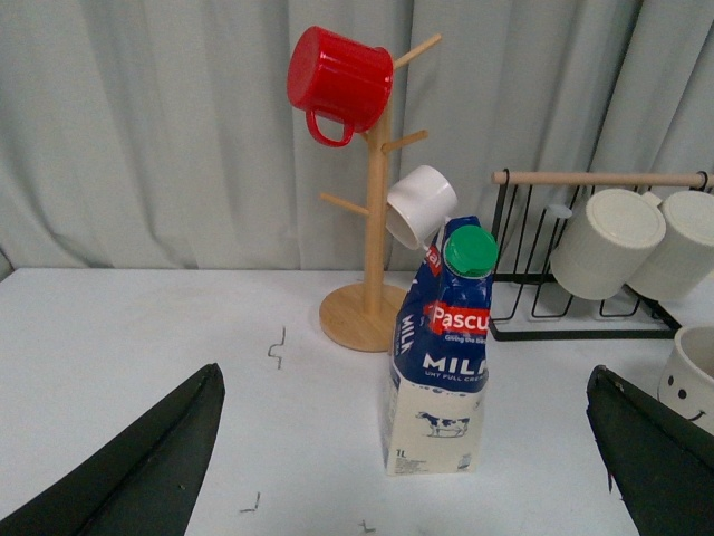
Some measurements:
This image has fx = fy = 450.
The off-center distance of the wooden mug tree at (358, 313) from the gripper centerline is 6 millimetres to the left.
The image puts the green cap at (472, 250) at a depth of 264 millimetres.
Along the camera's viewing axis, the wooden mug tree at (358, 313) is 526 millimetres out.
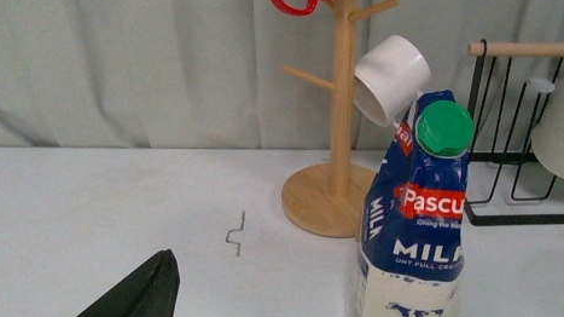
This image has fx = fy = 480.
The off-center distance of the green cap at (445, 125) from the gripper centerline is 59 millimetres to the right.
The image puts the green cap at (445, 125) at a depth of 265 millimetres.
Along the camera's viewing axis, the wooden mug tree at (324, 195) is 526 millimetres out.
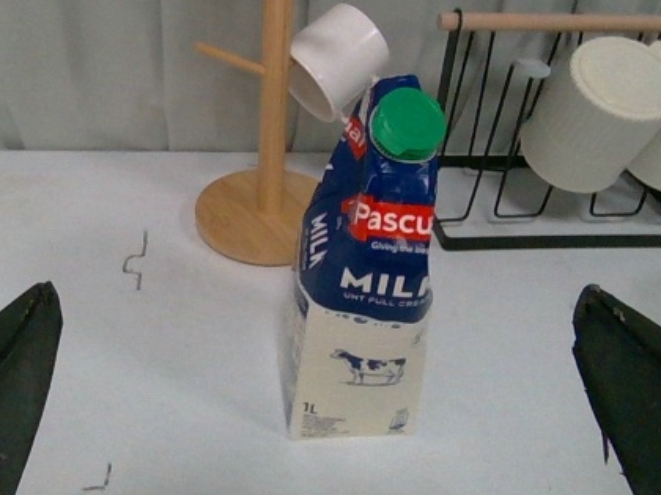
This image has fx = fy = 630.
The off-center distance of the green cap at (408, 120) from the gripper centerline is 59 millimetres to the right.
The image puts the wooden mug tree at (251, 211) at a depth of 527 millimetres.
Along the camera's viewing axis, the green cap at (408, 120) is 266 millimetres out.
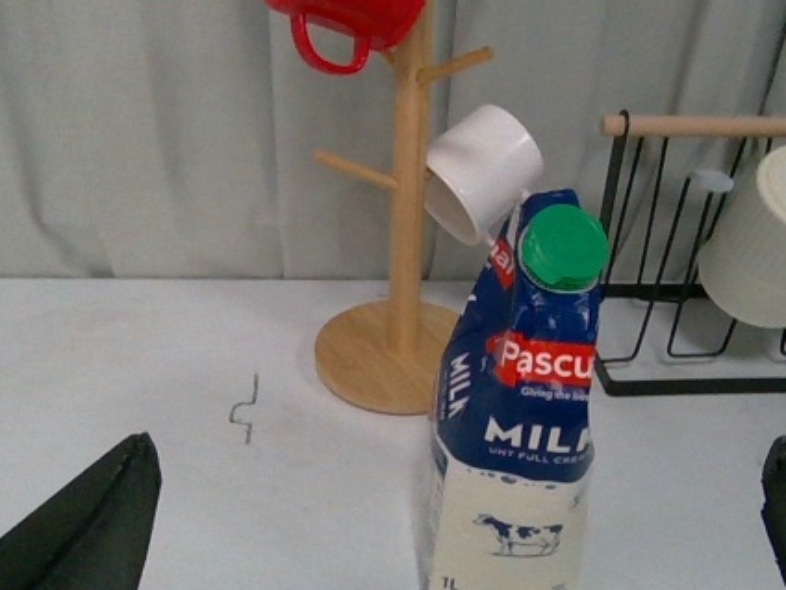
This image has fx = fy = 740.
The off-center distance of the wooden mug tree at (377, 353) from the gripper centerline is 10 millimetres to the left.
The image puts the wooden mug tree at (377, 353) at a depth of 523 millimetres.
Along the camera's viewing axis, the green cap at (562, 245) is 265 millimetres out.
